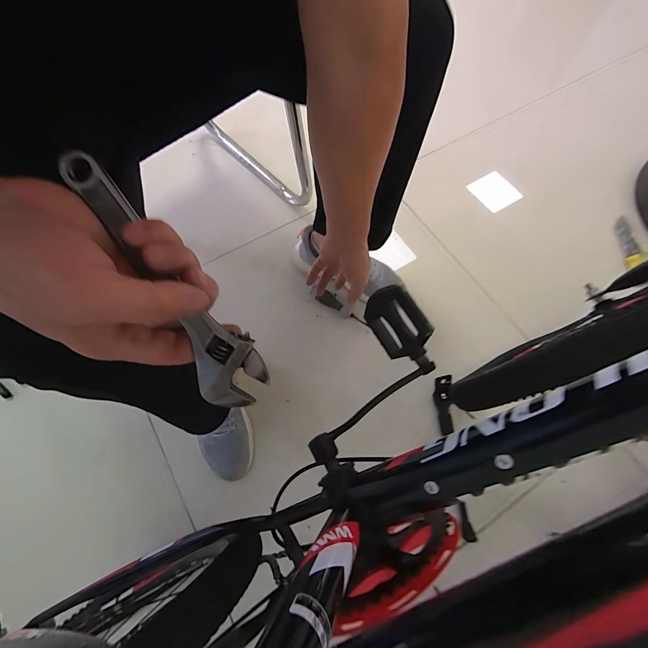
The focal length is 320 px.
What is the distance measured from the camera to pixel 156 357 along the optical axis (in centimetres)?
21.1

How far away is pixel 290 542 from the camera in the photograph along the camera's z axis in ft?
1.058

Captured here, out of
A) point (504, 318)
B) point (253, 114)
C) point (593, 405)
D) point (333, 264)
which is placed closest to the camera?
point (593, 405)

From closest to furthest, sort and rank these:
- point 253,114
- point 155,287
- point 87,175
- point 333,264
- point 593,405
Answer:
1. point 155,287
2. point 87,175
3. point 593,405
4. point 333,264
5. point 253,114

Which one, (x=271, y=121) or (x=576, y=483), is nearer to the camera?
(x=576, y=483)

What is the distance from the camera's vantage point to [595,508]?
594 mm

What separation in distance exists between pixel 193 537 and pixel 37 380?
0.220 m

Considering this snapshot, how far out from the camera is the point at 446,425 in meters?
0.654

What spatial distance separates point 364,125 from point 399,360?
0.534m

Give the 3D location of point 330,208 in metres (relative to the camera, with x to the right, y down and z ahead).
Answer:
(0.009, -0.162, 0.448)

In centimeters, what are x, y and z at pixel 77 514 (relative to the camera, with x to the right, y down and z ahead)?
(-64.3, 49.8, 83.4)

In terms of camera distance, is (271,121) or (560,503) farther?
(271,121)

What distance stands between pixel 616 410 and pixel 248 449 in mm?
559

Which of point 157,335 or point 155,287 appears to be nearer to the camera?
point 155,287

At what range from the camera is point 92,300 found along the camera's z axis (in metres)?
0.159

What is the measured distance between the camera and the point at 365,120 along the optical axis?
31.7 cm

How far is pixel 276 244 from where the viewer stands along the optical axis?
0.957m

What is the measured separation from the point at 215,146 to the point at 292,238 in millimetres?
353

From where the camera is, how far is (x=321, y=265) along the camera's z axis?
585 mm

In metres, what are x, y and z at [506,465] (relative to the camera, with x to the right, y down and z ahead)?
(0.131, 0.101, 0.229)

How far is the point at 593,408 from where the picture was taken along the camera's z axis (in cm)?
24.9

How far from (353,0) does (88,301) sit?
27.9 cm

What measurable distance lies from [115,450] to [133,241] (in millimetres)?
965
